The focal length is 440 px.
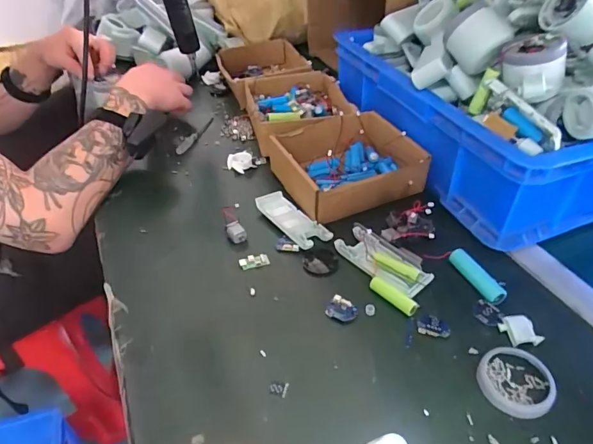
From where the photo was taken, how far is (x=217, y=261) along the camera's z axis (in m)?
0.489

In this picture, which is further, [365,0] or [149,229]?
[365,0]

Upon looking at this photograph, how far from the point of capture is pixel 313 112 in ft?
2.104

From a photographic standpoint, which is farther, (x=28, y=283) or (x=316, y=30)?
(x=316, y=30)

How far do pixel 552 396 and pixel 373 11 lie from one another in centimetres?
64.8

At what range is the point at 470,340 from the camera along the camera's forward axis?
39.6 centimetres

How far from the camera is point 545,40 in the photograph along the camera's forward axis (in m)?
0.445

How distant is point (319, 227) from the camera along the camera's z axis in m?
0.502

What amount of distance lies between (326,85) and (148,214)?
1.138 ft

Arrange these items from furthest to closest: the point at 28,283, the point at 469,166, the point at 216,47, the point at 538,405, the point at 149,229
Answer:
the point at 216,47, the point at 28,283, the point at 149,229, the point at 469,166, the point at 538,405

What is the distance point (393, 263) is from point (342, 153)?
235 millimetres

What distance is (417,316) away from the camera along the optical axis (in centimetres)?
41.6

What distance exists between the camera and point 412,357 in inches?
15.25

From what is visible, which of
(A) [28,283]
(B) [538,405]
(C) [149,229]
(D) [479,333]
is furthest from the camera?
(A) [28,283]

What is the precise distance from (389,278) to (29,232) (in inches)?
15.84

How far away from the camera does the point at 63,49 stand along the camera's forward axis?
2.316 ft

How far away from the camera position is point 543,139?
1.432 feet

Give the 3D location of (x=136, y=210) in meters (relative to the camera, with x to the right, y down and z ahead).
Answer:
(-0.203, -0.015, 0.558)

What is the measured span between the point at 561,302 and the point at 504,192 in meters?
0.120

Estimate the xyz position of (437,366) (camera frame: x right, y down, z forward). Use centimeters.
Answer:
(12.2, 12.5, 37.9)

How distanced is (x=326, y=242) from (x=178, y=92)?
378 millimetres

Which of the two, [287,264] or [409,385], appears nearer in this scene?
[409,385]

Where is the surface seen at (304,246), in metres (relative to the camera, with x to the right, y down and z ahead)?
(0.009, 0.028, 0.490)
